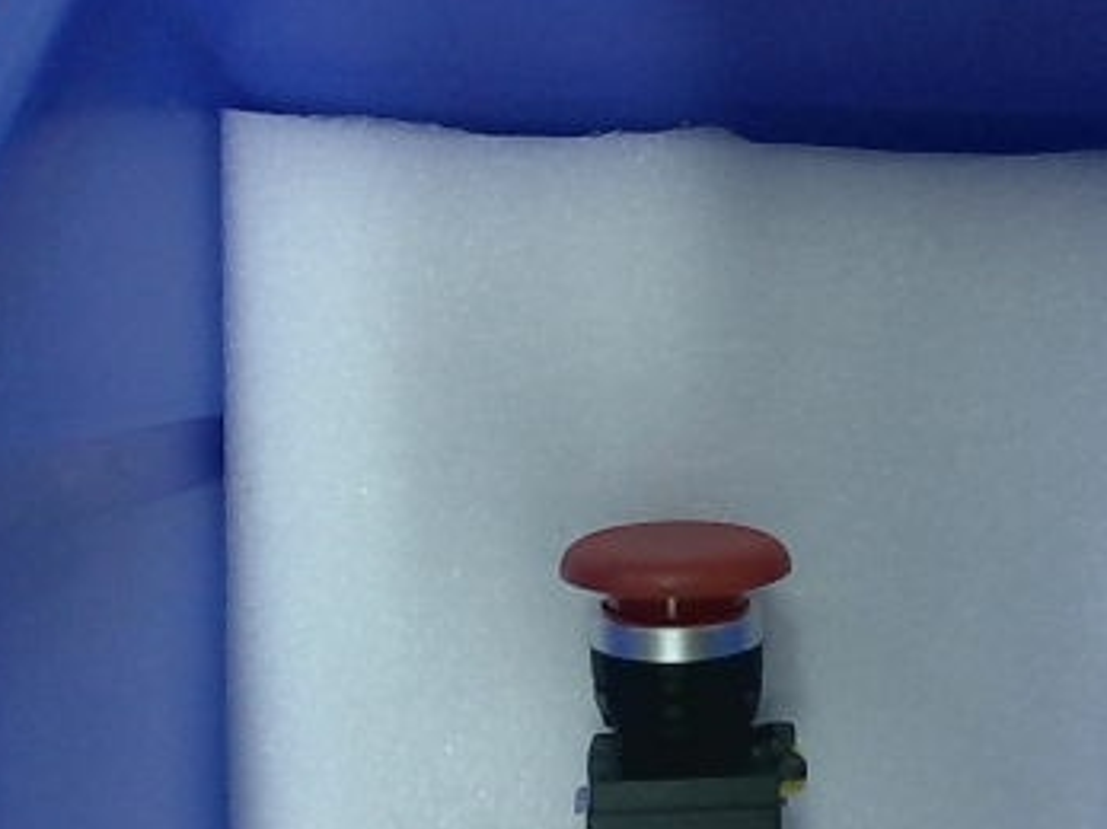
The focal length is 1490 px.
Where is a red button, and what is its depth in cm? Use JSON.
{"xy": [661, 569], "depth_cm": 24.1}
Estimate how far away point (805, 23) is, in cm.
22.9
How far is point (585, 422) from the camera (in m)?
0.27
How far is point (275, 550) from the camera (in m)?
0.27
